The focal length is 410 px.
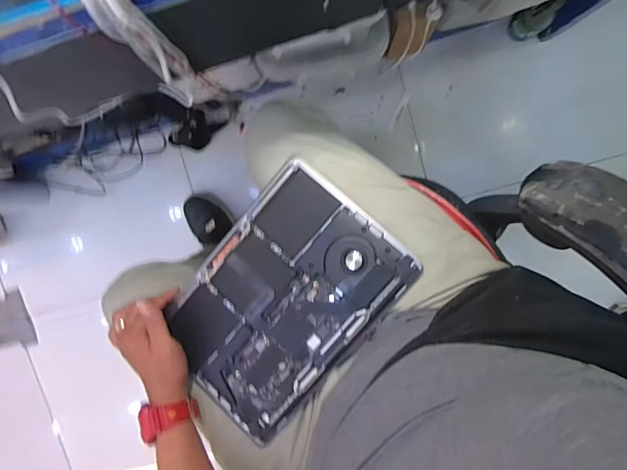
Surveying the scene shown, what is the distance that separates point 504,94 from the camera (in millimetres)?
1023

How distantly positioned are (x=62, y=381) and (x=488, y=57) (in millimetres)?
1577

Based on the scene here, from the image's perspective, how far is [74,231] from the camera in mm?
1333

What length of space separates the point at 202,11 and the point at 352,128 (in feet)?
2.052

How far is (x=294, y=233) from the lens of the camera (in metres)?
0.515

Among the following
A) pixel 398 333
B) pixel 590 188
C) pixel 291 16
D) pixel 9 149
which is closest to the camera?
pixel 590 188

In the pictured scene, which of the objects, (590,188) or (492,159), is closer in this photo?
(590,188)

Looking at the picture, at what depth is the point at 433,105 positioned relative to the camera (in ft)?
3.519

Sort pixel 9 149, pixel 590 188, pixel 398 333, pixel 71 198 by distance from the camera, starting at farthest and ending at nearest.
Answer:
pixel 71 198, pixel 9 149, pixel 398 333, pixel 590 188

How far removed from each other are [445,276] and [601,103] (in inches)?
28.18

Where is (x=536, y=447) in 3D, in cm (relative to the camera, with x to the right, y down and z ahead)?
(14.0, 13.3, 25.9)

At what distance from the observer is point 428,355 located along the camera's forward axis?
399mm

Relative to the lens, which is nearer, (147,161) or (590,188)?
(590,188)

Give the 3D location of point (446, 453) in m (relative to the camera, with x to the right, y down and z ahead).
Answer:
(0.098, 0.161, 0.306)

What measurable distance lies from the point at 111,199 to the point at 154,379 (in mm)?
952

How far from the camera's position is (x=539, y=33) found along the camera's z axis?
97.4 centimetres

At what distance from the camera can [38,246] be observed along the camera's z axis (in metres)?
1.257

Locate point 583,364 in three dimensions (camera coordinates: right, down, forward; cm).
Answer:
(24.7, 11.9, 38.0)

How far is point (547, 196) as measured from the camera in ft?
1.345

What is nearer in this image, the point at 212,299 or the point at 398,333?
the point at 398,333

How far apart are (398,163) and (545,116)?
1.182 feet

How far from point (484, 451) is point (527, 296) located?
212mm

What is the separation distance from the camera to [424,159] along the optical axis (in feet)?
3.675
